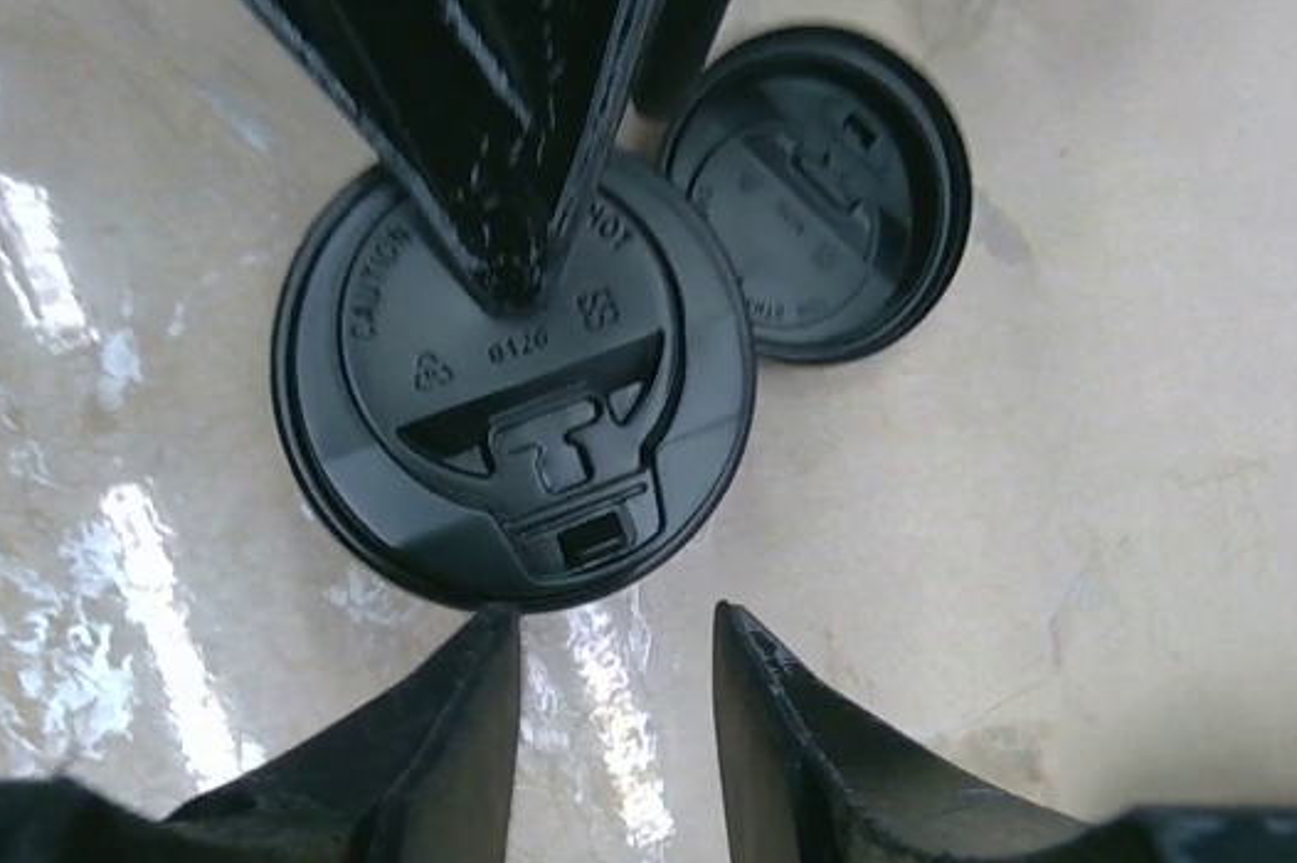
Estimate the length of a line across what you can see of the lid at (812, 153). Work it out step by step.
Real size ≈ 9.1 cm
Opposite edges: (753, 40), (907, 332)
Apparent size = √((907 − 753)² + (332 − 40)²) = 330 px
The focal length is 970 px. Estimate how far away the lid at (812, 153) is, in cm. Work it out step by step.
Depth = focal length × real size / apparent size = 970 × 9.1 / 330 = 26.7 cm
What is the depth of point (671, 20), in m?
0.205
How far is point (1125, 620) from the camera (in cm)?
31.9
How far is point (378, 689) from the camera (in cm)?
26.4
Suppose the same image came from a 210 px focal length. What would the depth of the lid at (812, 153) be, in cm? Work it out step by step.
Depth = focal length × real size / apparent size = 210 × 9.1 / 330 = 5.8 cm
